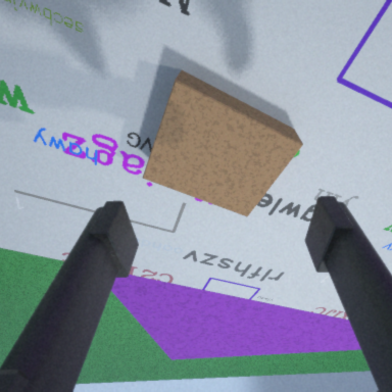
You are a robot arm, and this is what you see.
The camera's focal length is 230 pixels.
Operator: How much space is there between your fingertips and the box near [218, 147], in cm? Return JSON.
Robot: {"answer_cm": 7.1}
